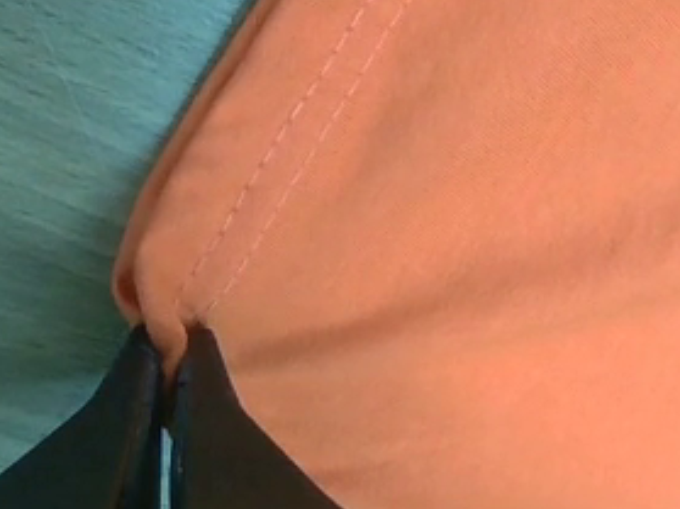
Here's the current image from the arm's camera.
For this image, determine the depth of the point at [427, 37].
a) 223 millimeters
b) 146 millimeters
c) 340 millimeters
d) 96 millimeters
b) 146 millimeters
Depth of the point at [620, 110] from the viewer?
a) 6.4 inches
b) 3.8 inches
a) 6.4 inches
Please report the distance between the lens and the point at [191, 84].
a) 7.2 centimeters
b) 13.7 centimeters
b) 13.7 centimeters
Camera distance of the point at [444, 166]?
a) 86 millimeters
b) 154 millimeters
b) 154 millimeters
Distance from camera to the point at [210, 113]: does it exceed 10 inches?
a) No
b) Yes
a) No
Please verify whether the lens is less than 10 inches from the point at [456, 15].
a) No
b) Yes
b) Yes
